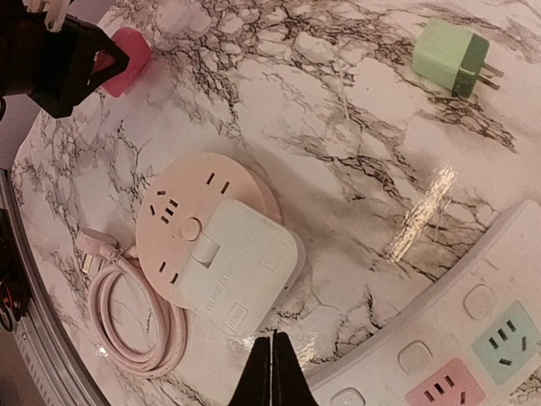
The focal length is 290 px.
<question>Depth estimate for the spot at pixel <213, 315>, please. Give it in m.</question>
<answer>Depth: 0.143 m.</answer>
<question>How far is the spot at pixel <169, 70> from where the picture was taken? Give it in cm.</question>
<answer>Looks like 25.8 cm.</answer>
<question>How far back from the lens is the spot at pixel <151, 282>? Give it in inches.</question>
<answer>Looks like 7.1 in.</answer>
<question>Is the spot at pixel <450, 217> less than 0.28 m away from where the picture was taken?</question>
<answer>yes</answer>
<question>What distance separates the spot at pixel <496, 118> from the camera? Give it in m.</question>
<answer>Its depth is about 0.145 m.</answer>
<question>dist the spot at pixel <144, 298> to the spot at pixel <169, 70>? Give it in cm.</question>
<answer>About 21.2 cm.</answer>
